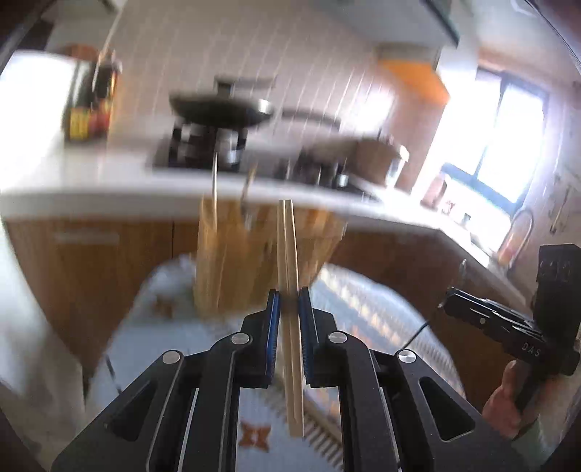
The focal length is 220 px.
**Question:** Please tell me the depth of the wooden utensil holder @ (239, 261) as seen from the camera. In meters, please.
**Answer:** Maybe 0.225 meters.

**Question:** By how much does the camera's distance to the surface at (462, 346) exceed its distance to the white kitchen counter @ (108, 189)? In meters, please.
**Answer:** Around 0.473 meters deeper.

**Question:** how far away is the stove @ (203, 148) from the camera in this shot
In meters, please.
**Answer:** About 0.524 meters.

**Question:** Which is the more faraway one, the surface at (468, 226) or the surface at (277, 399)?
**Answer:** That's the surface at (468, 226).

